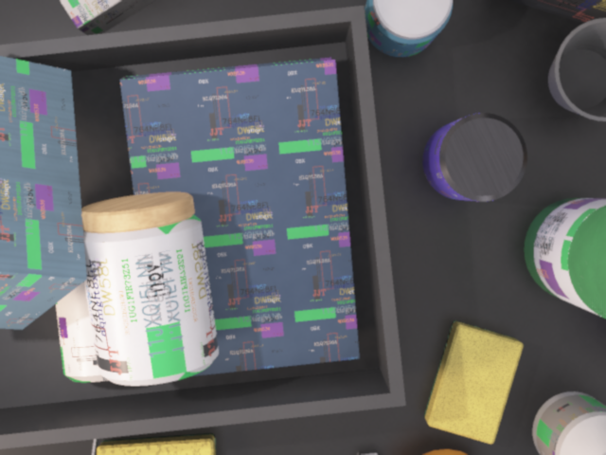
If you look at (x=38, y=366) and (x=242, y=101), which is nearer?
(x=242, y=101)

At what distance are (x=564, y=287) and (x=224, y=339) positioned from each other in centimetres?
26.5

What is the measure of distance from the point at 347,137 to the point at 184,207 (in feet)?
0.686

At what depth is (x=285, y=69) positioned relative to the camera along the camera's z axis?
0.827 metres

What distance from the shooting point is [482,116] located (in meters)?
0.817

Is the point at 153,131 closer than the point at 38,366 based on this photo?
Yes

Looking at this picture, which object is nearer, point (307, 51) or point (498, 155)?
point (498, 155)

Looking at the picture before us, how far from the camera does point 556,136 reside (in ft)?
3.078

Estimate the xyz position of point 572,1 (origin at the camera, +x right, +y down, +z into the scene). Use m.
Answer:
(0.213, -0.179, 0.870)

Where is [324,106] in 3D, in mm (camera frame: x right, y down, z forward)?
(16, -92, 835)

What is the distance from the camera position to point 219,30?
0.816 meters

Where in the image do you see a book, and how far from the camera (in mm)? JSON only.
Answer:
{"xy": [257, 201], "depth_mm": 846}

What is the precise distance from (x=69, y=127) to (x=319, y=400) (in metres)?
0.274

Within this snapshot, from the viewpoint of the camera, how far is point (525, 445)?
0.948 metres

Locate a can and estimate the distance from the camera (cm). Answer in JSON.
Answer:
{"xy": [475, 158], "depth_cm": 81.7}

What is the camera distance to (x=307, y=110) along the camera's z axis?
0.834 metres

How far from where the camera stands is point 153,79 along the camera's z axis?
82.2cm

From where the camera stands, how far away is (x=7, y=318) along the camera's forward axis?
811 mm

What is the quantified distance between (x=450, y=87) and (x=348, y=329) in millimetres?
228
